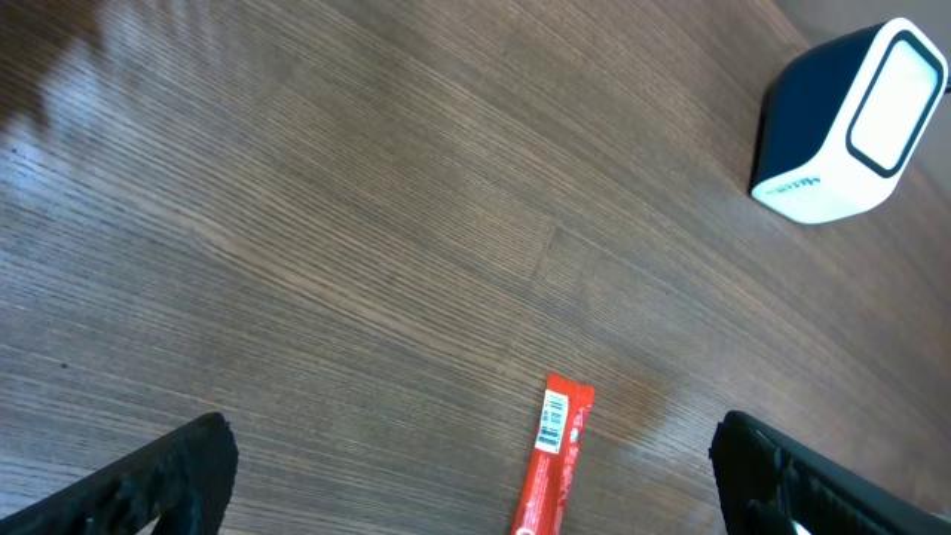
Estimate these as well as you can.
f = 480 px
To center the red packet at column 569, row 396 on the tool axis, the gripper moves 6 centimeters to the right and 12 centimeters down.
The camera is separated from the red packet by 28 centimeters.
